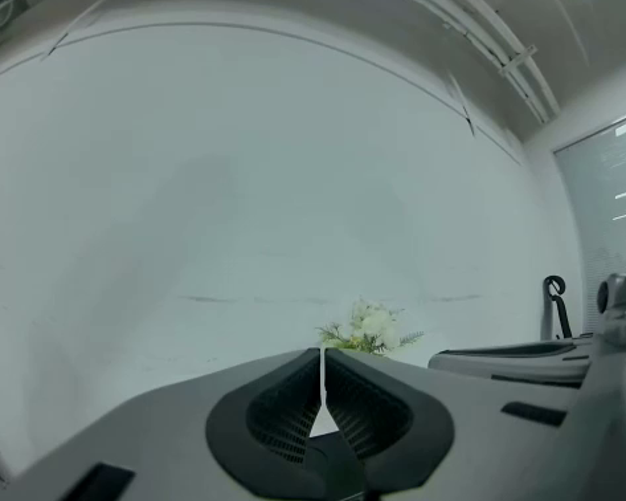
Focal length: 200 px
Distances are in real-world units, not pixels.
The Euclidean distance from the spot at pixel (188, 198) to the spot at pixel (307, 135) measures 344 millimeters.
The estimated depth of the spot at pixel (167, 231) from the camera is 365 millimeters.
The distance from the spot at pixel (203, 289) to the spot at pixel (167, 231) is 143 millimeters.
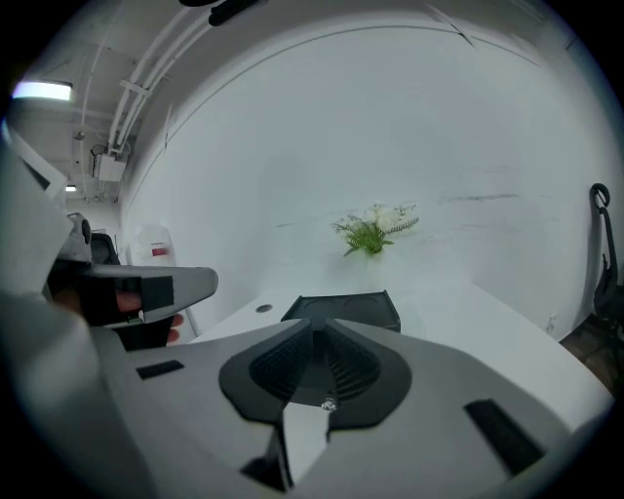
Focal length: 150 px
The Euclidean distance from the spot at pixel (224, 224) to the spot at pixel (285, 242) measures 335 millimeters.
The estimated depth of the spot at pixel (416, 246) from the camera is 408 millimeters.
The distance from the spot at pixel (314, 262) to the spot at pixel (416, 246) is 342 millimeters.
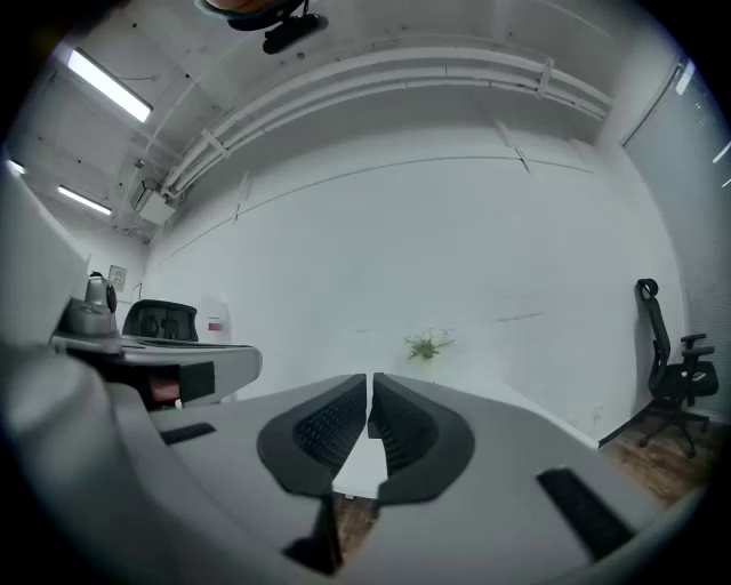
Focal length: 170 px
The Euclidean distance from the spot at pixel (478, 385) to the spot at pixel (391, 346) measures 447 millimeters.
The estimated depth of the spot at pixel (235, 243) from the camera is 1173 millimeters.
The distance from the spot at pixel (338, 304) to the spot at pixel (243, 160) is 2175 millimeters.
